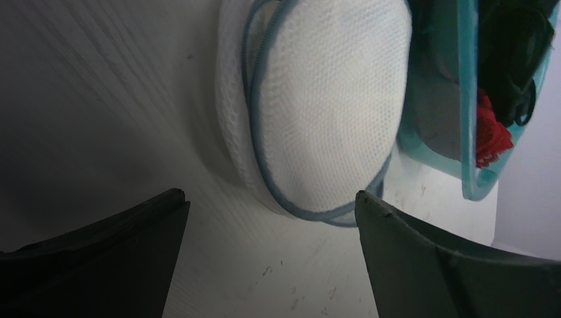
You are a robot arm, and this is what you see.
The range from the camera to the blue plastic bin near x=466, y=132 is 0.23 metres.
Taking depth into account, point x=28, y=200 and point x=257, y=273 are 0.15 metres apart.
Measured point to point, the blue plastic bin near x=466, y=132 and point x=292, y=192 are 0.16 metres apart.
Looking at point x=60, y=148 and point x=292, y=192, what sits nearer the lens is point x=60, y=148.
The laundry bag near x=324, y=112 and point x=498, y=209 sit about 0.91 metres from each other.
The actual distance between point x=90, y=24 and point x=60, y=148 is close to 0.06 metres.
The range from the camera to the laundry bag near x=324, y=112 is 0.17 metres.
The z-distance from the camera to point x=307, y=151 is 0.17 metres.
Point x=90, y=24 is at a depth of 0.12 metres.
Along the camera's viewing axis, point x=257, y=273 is 0.22 metres out.
